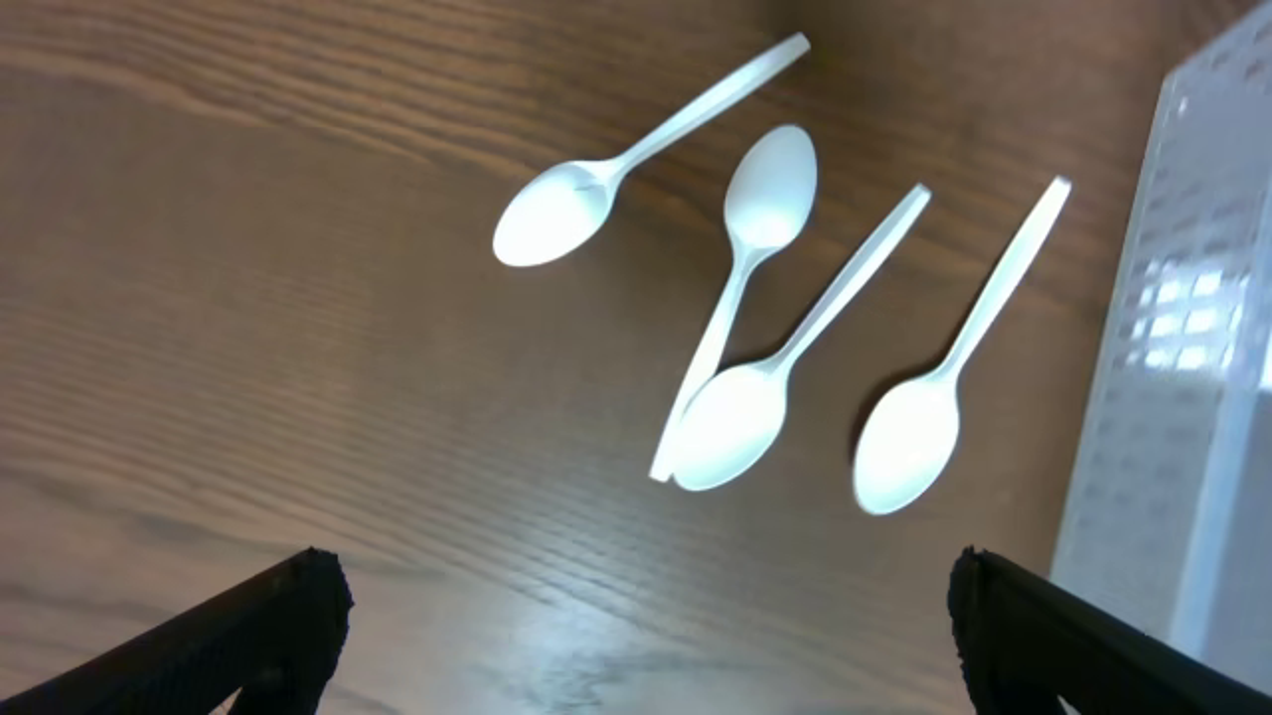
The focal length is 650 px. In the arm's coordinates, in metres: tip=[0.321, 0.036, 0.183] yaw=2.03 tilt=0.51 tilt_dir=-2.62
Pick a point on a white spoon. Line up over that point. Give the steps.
White spoon: at (730, 426)
Going straight down, the gripper lands at: (654, 458)
Offset right in the image ≈ 0.033 m
Offset up in the image ≈ 0.015 m
Image right, in the arm's axes = (cos(yaw), sin(yaw)) = (cos(2.03), sin(2.03)) = (-0.443, 0.896)
Image up, in the arm's axes = (-sin(yaw), cos(yaw)) = (-0.896, -0.443)
Move = offset right × image right + offset up × image up = 0.033 × (-0.443, 0.896) + 0.015 × (-0.896, -0.443) = (-0.028, 0.023) m
New position = tip + move = (0.321, 0.036) + (-0.028, 0.023) = (0.293, 0.059) m
Length of the move = √((-0.028)² + 0.023²) = 0.036 m
Lined up before moving (within 0.02 m)? 0.036 ≥ 0.02, so no
